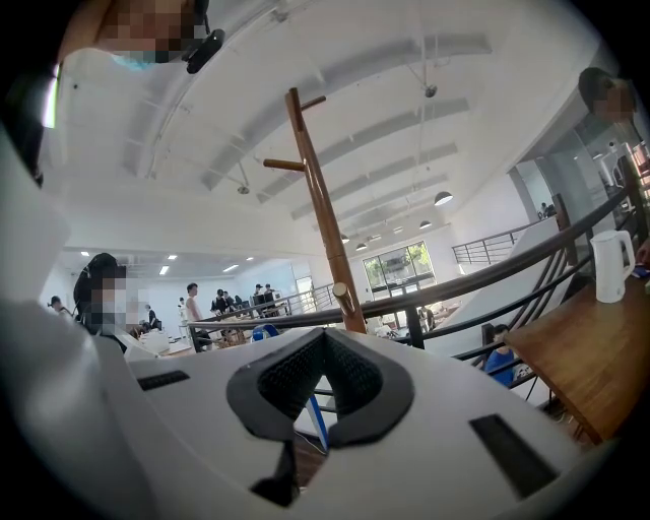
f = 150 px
How far into the scene is the spot at (268, 138), counting from the camera? It's roughly 2.27 m from the lens.
Report the point-to-point distance between the spot at (328, 231) and the spot at (381, 176). Around 4.71 m, point to point.
Hey, which is nearer the camera, the spot at (328, 231) or the spot at (381, 176)? It looks like the spot at (328, 231) is nearer.
